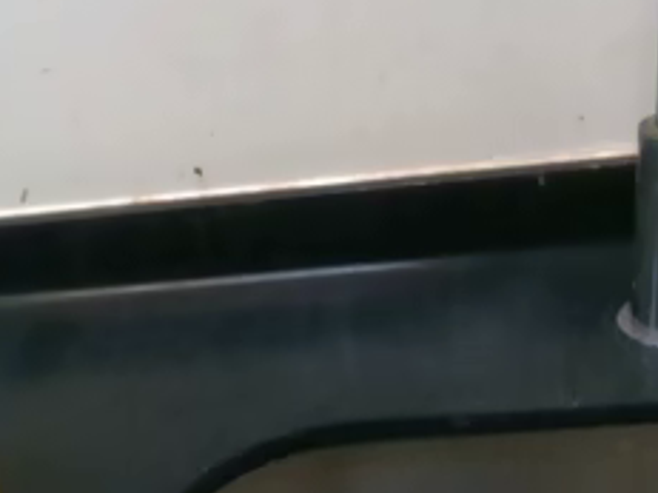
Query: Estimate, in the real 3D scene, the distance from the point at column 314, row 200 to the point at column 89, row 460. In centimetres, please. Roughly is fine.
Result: 19 centimetres.
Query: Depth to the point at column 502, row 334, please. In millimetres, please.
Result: 406 millimetres.
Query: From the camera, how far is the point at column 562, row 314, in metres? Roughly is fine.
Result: 0.41 metres.
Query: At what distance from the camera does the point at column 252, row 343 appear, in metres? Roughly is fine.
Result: 0.42 metres.
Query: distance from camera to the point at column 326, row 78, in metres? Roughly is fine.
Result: 0.50 metres.
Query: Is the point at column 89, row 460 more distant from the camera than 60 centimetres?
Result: Nope.
